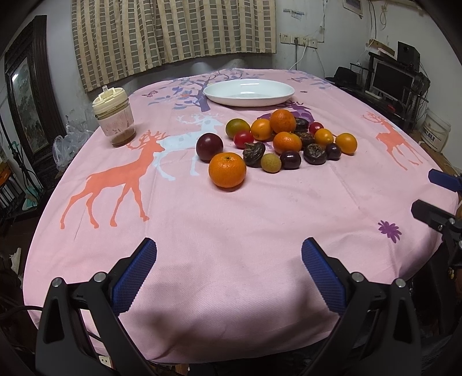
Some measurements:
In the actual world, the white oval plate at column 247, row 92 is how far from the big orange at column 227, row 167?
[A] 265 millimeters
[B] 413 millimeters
[B]

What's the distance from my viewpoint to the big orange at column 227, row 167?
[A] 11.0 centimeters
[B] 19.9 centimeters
[B]

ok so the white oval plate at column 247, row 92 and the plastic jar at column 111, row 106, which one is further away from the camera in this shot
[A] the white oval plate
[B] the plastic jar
[A]

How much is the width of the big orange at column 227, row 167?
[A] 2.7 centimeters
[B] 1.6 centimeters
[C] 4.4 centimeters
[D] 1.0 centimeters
[C]

